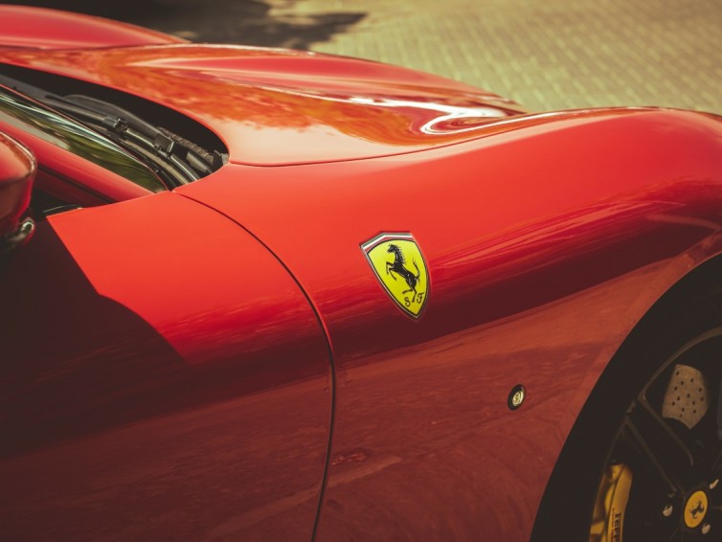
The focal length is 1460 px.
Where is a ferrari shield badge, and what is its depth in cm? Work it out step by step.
Pixel: (400, 270)
Opposite edges: (380, 234), (421, 311)
Apparent size = sqrt((421 - 380)^2 + (311 - 234)^2) = 87 px
Real size: about 10.3 cm
Depth = focal length * real size / apparent size = 1460 * 10.3 / 87 = 172.9 cm
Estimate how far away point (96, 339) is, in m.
1.54
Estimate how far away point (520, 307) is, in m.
1.79
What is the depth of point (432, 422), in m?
1.73
